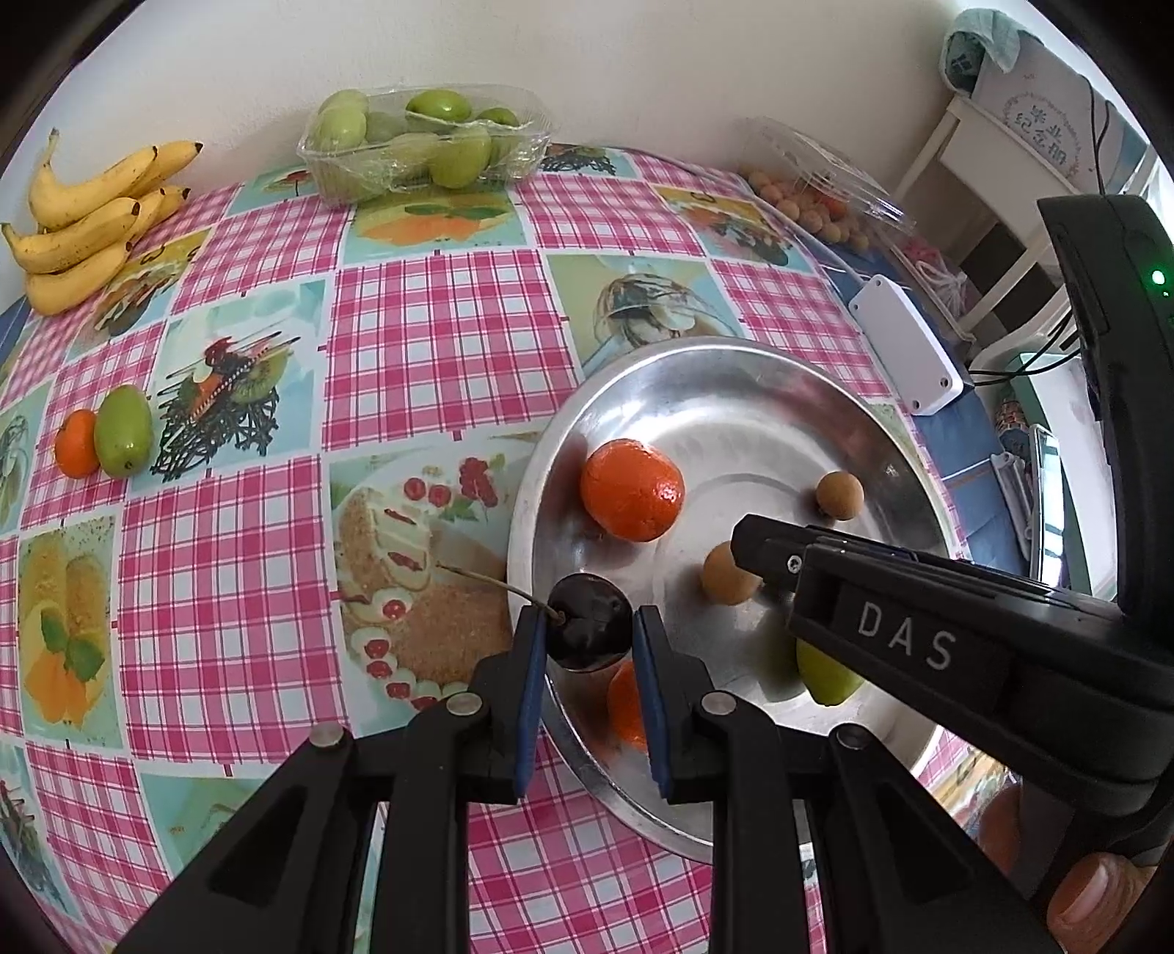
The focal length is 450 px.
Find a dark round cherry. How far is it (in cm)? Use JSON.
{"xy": [593, 637], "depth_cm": 11.4}
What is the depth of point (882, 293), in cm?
28.2
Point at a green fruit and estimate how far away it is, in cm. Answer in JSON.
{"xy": [829, 680], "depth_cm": 15.3}
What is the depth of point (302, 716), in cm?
13.1
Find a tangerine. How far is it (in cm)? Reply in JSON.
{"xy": [629, 488], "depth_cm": 16.1}
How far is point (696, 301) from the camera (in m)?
0.260
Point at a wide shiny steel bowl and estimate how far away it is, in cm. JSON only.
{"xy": [752, 425], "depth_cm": 22.4}
